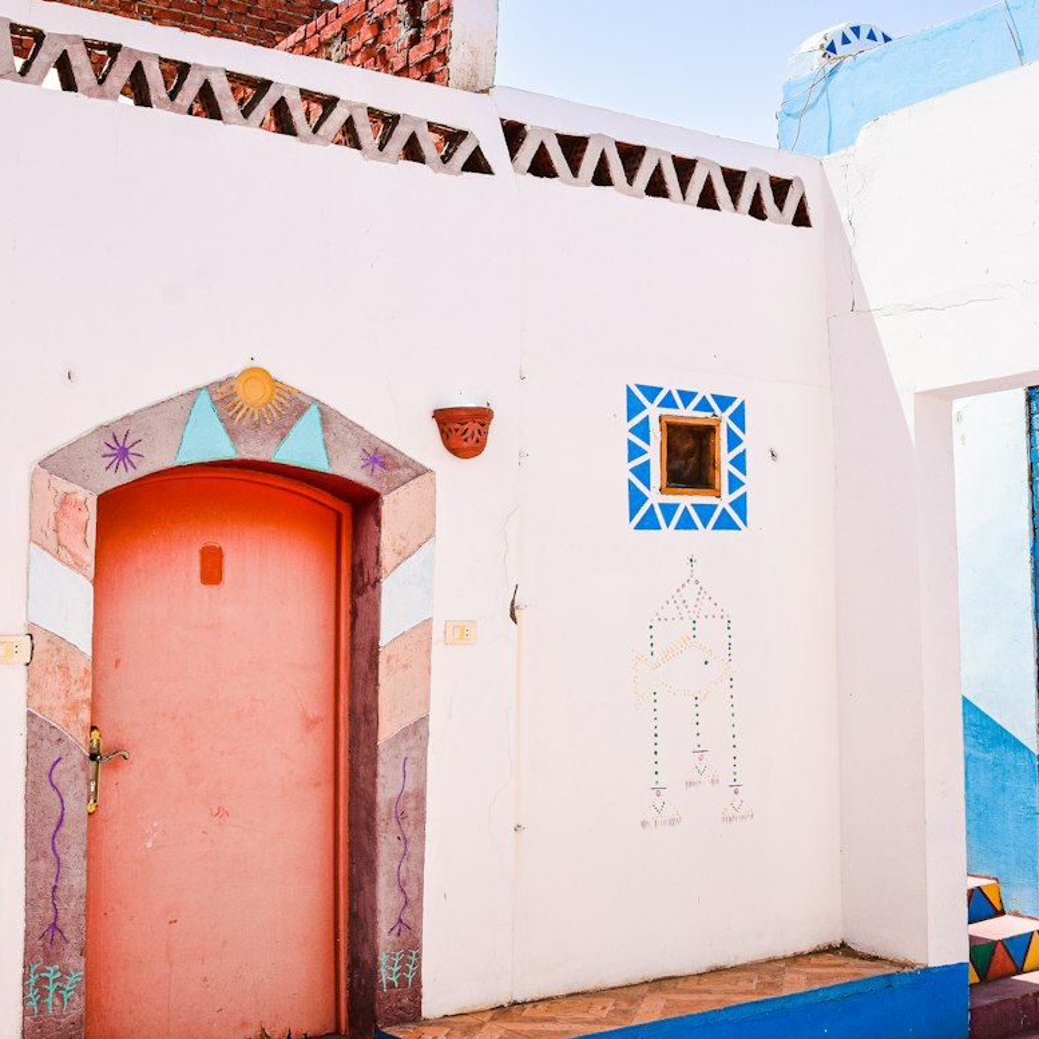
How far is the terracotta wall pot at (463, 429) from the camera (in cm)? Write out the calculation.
Endpoints: (432, 418), (493, 418)
True size ≈ 22.5 cm
Apparent size = 493 − 432 = 61 px
Focal length ≈ 1470 px
Distance = focal length × true size ÷ apparent size = 1470 × 22.5 ÷ 61 = 542.2 cm
